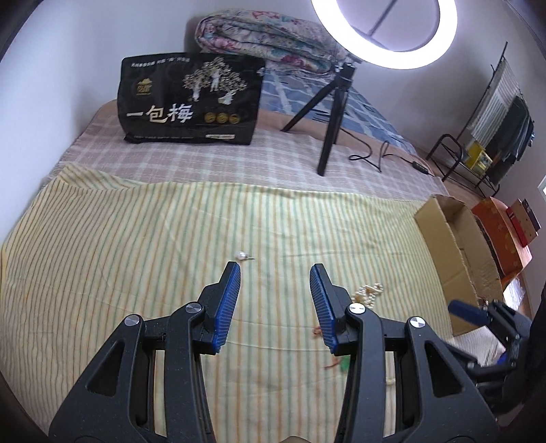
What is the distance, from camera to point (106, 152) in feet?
0.824

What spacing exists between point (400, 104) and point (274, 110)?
5.266 ft

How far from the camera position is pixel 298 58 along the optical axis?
2.655 ft

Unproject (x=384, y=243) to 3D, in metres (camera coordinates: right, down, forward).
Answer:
(0.164, 0.043, 0.279)

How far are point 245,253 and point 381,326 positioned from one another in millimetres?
169

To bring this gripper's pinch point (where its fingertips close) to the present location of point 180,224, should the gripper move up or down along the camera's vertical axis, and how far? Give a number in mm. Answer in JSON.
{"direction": "up", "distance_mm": 24}

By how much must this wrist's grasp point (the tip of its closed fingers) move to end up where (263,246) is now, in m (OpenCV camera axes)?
(-0.010, -0.001, 0.098)

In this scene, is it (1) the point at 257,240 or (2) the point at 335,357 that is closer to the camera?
(2) the point at 335,357

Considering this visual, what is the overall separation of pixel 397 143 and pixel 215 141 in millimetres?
647

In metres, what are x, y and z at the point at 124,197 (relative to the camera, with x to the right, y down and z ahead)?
(-0.184, -0.022, 0.211)

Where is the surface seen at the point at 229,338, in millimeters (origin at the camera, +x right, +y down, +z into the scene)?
(-39, 109, 160)

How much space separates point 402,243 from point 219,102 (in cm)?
36.2

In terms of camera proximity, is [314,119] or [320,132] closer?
[320,132]

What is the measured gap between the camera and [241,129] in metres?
0.320

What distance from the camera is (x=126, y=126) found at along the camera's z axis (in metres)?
0.257

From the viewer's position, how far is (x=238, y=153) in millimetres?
325

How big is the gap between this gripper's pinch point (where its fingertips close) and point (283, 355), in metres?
0.099

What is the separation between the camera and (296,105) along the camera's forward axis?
0.580 meters

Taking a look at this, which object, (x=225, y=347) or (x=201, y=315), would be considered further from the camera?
(x=225, y=347)

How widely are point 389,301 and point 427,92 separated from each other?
6.654ft

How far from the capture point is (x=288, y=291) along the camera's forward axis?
20.3 centimetres

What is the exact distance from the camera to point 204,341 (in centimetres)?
6.2

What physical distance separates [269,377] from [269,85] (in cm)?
78.4

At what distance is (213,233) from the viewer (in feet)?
0.726

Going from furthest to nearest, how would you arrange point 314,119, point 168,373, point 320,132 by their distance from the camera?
point 314,119
point 320,132
point 168,373

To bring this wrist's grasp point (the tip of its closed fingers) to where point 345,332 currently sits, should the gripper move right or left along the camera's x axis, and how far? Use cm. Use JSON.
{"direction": "right", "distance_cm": 2.8}

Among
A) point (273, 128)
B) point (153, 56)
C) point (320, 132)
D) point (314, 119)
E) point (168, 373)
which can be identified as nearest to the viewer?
point (168, 373)
